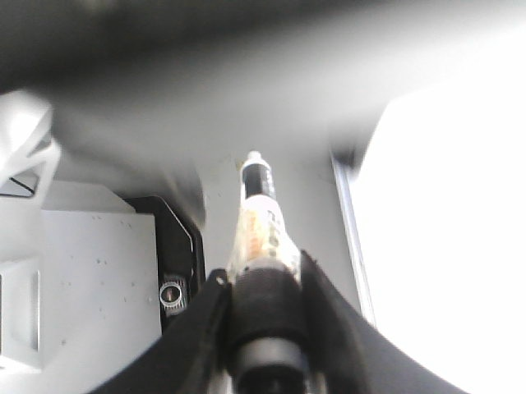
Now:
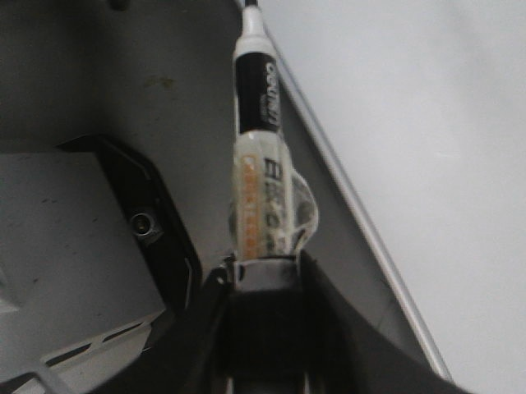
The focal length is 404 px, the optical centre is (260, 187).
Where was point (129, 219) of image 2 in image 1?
[161, 287]
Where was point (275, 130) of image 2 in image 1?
moved
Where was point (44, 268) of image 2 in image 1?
[75, 329]
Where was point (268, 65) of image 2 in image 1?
moved
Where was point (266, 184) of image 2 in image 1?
moved
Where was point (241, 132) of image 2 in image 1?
moved
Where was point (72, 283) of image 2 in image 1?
[93, 349]
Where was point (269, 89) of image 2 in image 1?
moved
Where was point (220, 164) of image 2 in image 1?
hidden
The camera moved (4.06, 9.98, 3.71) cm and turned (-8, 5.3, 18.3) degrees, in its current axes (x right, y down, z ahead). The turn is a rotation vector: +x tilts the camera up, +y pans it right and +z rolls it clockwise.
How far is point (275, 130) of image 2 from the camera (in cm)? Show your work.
In image 1: it moved, so can't triangulate
Depth ≈ 12.9 cm
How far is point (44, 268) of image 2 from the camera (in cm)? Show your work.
In image 1: (75, 329)
Lens distortion: small
Without the rotation = (75, 329) rotated by (8, -5.3, -18.3) degrees = (85, 329)
Disparity in y = 329 - 268 = 61 px
Pixels from centre = 329 - 187 = 142 px
Depth = (focal length × move down - pixels from centre × move ahead) / disparity = (404 × 9.98 - 142 × 3.71) / 61 = (4031.92 - 526.82) / 61 = 3505.1 / 61 = 57.5 cm
